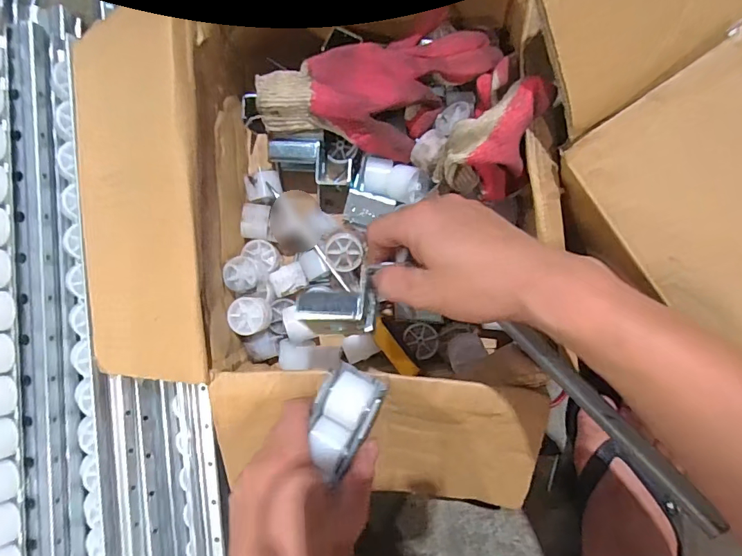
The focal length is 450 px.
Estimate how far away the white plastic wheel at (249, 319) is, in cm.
41.5
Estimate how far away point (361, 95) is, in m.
0.381
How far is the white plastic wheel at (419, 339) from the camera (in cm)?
43.1
